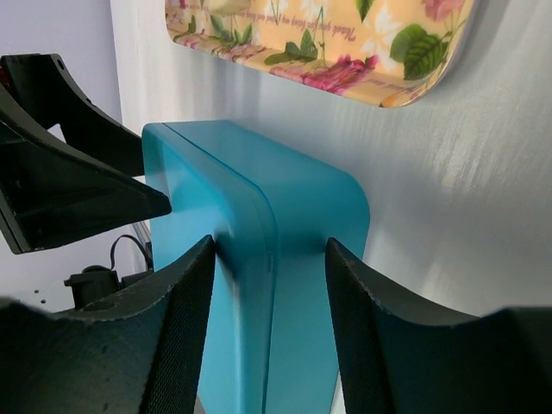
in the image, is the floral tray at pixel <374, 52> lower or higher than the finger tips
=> higher
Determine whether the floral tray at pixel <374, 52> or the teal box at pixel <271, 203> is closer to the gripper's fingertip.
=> teal box
